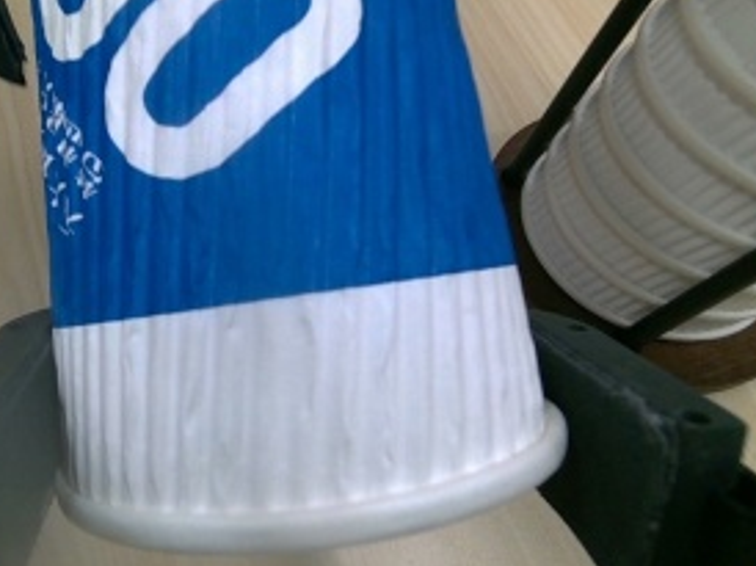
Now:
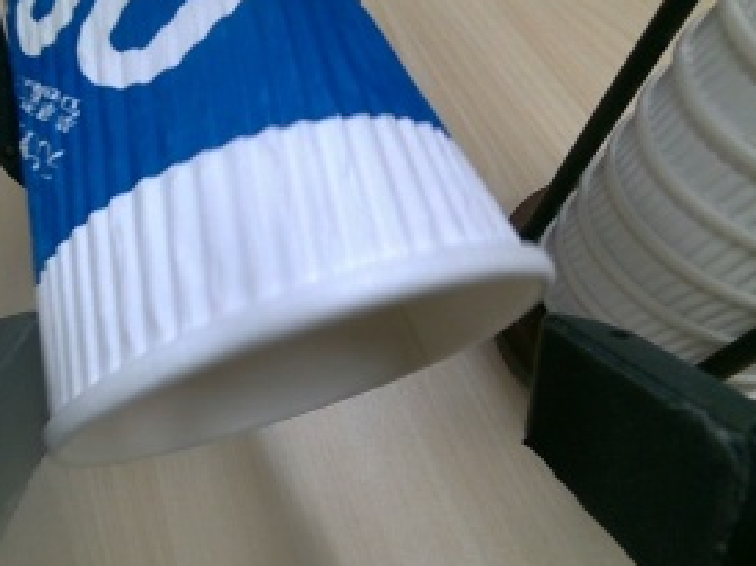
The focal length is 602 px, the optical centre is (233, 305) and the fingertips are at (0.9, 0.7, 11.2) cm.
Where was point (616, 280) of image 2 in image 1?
[602, 214]
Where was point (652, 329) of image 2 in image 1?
[632, 265]
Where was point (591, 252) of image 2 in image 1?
[580, 186]
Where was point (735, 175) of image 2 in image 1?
[730, 105]
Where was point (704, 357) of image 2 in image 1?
[677, 294]
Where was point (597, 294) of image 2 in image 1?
[581, 228]
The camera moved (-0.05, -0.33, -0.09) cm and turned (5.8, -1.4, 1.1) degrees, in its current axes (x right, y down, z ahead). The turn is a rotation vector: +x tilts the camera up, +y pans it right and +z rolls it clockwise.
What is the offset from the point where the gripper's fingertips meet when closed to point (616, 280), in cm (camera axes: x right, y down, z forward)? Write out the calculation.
Match in image 1: (602, 214)
Lens distortion: small
With the camera's turn undone = (602, 214) rotated by (-5.8, 1.4, -1.1) degrees = (617, 267)
Disparity in y = 267 - 280 = -13 px
Pixels from centre = 267 - 305 = -38 px
Depth = (focal length · move down - pixels from centre · move ahead) / disparity = (602 · (-0.33) - (-38) · (-0.09)) / (-13) = (-198.66 - 3.42) / (-13) = -202.08 / (-13) = 15.5 cm
Right of the camera = (x - centre x) · depth / focal length = (616 - 233) · 15.5 / 602 = 9.9 cm
Down from the camera = (y - centre y) · depth / focal length = (280 - 305) · 15.5 / 602 = -0.6 cm
Offset = (right, down, depth) - fingertips = (9.9, -0.6, 15.5) - (0.9, 0.7, 11.2) = (9.0, -1.3, 4.3) cm
Between the fingers? no
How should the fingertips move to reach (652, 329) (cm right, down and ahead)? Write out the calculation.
Match in image 1: (632, 265)
Lens distortion: small, but the shift is too small to rely on once the turn is undone
Estimated depth ≈ 15.8 cm
Right of the camera = (x - centre x) · depth / focal length = (652 - 233) · 15.8 / 602 = 11.0 cm
Down from the camera = (y - centre y) · depth / focal length = (329 - 305) · 15.8 / 602 = 0.6 cm
Offset = (right, down, depth) - fingertips = (11.0, 0.6, 15.8) - (0.9, 0.7, 11.2) = (10.1, -0.1, 4.6) cm
Between the fingers? no
